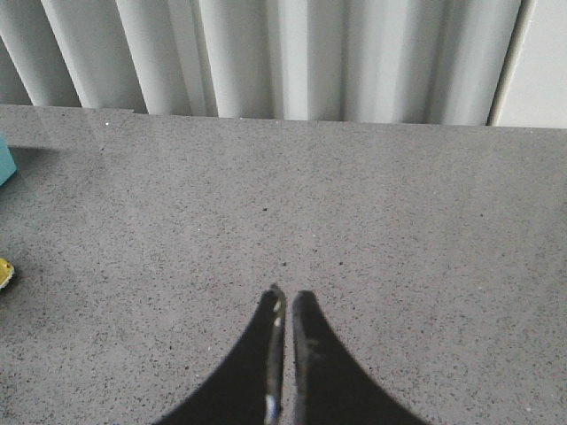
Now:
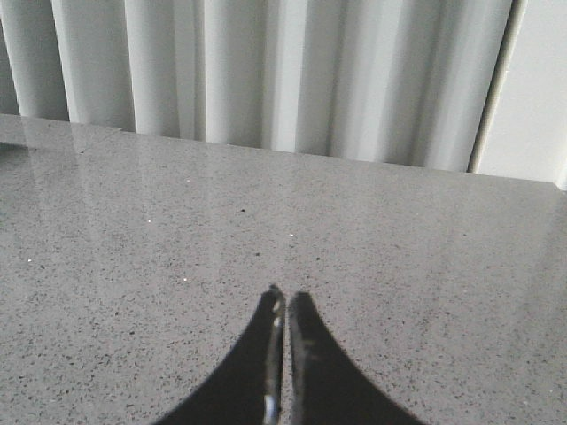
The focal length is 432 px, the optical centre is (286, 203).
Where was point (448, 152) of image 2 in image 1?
[467, 106]
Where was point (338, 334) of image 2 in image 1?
[364, 351]
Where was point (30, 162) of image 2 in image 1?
[57, 170]
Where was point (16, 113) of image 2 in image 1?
[28, 103]
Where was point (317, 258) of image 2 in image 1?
[340, 263]
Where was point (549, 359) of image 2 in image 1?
[554, 360]
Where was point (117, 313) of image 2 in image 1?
[171, 347]
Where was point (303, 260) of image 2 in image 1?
[327, 267]
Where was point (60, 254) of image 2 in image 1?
[110, 285]
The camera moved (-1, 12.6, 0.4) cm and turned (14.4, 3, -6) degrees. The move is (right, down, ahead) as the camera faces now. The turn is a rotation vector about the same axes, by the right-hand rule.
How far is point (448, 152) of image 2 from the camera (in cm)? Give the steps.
Same point in image 1: (467, 106)
Lens distortion: small
With the camera's turn undone = (467, 106) rotated by (-14.4, -3, 6) degrees = (441, 234)
Shift in y = 234 - 152 = 82 px
Pixels from centre = 234 - 203 = 31 px
Depth = (focal length * move down - pixels from centre * move ahead) / shift = (432 * 12.6 - 31 * 0.4) / 82 = (5443.2 - 12.4) / 82 = 5430.8 / 82 = 66.2 cm
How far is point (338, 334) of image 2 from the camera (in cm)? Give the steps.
Same point in image 1: (364, 351)
Lens distortion: small
With the camera's turn undone = (364, 351) rotated by (-14.4, -3, 6) degrees = (326, 492)
Shift in y = 492 - 334 = 158 px
Pixels from centre = 492 - 203 = 289 px
Depth = (focal length * move down - pixels from centre * move ahead) / shift = (432 * 12.6 - 289 * 0.4) / 158 = (5443.2 - 115.6) / 158 = 5327.6 / 158 = 33.7 cm
